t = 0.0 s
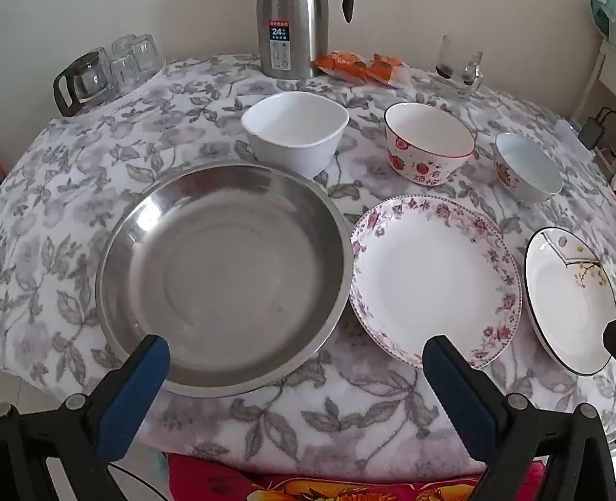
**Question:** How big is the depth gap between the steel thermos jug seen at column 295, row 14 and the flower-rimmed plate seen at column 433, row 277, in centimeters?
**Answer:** Approximately 10.7 cm.

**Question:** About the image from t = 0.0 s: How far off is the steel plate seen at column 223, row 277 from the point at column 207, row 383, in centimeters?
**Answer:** Estimated: 10.4 cm.

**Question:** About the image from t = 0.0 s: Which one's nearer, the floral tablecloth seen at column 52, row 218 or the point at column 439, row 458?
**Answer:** It looks like the point at column 439, row 458 is nearer.

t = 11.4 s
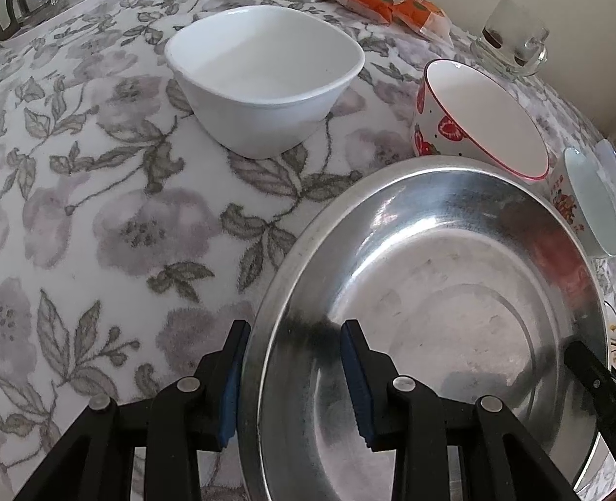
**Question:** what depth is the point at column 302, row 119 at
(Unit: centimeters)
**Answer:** Maybe 15.5 cm.

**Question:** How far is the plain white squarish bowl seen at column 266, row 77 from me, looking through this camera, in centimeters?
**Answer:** 21.2 cm or so.

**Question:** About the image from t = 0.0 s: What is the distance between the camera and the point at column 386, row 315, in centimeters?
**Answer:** Its depth is about 24.9 cm.

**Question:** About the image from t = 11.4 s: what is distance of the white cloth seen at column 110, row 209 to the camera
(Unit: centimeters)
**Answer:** 15.6 cm or so.

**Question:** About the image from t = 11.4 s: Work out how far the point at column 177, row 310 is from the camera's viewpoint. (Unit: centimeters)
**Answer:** It's about 14.5 cm away.

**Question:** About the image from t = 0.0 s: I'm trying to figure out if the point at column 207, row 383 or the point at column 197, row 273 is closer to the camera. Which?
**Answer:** The point at column 207, row 383 is the nearer one.

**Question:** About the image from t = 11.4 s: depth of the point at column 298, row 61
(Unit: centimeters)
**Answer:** About 19.0 cm from the camera.

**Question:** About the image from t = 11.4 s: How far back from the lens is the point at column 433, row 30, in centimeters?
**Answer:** Around 27.1 cm.

